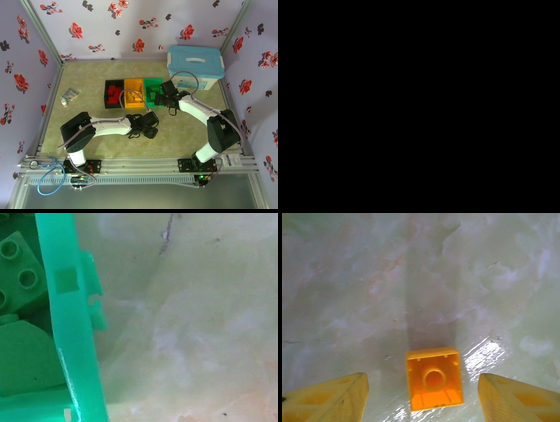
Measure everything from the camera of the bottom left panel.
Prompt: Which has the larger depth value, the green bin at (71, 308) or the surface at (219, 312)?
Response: That's the surface at (219, 312).

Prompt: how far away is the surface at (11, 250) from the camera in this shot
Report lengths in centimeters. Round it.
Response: Roughly 16cm.

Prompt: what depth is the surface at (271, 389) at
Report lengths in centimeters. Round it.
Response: That's 17cm.

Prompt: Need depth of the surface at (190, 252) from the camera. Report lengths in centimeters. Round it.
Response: Around 18cm.

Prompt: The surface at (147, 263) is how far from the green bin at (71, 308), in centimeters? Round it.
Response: Looks like 9cm.

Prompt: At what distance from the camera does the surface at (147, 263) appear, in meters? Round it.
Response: I'd estimate 0.18m.

